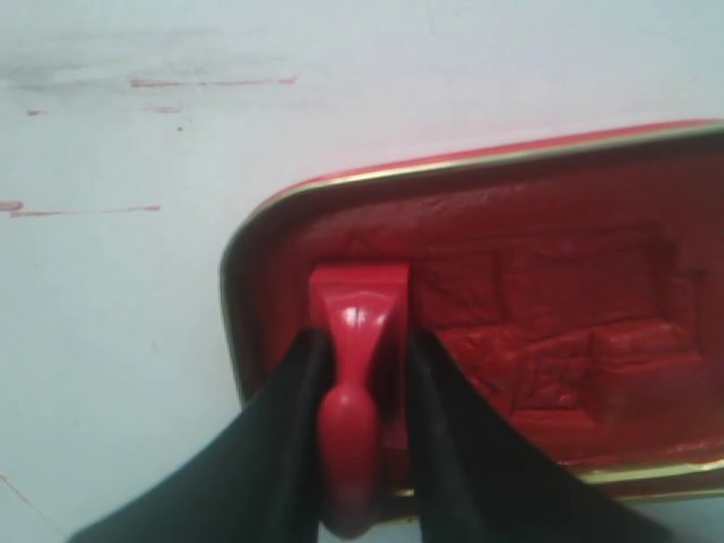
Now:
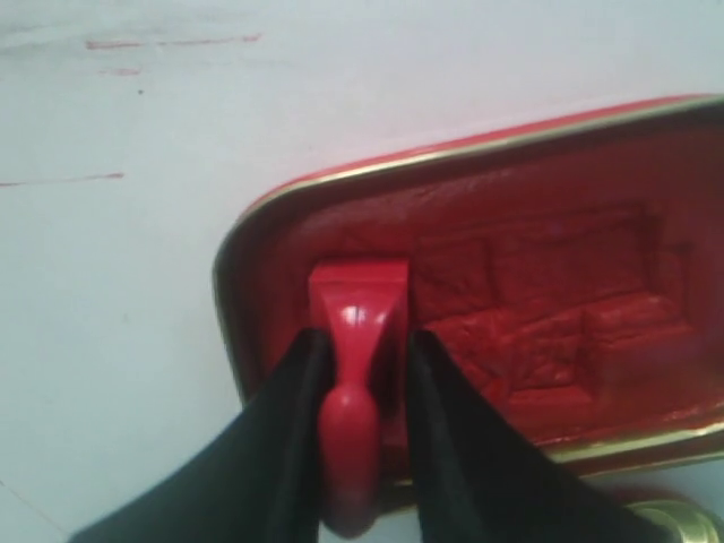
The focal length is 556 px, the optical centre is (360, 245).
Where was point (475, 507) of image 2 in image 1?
on the gripper
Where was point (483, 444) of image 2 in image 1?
on the gripper
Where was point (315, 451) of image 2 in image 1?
on the gripper
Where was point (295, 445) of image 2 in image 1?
on the gripper
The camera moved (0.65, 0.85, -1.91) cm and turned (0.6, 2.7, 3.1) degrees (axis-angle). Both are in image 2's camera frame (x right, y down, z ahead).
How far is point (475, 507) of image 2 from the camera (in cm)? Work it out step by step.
In image 1: it moves with the camera, so can't triangulate
Depth: about 6.2 cm
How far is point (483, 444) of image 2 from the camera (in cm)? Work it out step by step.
In image 1: it moves with the camera, so can't triangulate
Depth: about 7.5 cm
